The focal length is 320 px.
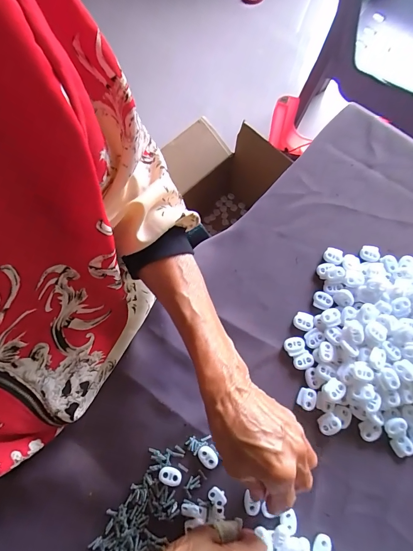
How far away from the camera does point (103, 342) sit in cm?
31.6

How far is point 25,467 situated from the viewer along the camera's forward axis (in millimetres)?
319

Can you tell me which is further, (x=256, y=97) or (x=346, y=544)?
(x=256, y=97)

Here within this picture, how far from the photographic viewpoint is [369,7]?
71.2 cm

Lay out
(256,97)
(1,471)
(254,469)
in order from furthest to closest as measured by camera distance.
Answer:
(256,97) > (1,471) > (254,469)

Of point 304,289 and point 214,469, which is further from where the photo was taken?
point 304,289

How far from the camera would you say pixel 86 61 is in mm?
196

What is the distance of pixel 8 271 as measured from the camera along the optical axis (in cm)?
20.8

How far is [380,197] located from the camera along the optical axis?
397mm

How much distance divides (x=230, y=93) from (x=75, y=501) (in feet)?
5.53

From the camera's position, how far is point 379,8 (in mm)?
706

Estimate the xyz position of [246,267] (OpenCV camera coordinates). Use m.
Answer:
(0.048, -0.010, 0.378)

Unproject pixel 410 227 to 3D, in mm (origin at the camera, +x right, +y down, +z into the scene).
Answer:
(248, -58, 385)

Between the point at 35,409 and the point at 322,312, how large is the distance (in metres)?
0.31

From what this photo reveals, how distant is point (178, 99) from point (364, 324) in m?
1.75

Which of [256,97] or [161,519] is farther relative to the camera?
[256,97]

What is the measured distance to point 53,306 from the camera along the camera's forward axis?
0.27m

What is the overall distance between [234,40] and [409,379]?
58.62 inches

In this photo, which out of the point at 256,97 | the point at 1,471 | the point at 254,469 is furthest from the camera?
the point at 256,97

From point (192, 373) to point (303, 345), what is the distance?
0.415 feet

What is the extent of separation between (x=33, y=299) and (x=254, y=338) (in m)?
0.22

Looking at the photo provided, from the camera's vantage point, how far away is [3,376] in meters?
0.28

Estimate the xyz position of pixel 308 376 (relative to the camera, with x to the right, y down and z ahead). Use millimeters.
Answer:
(111, 109, 343)
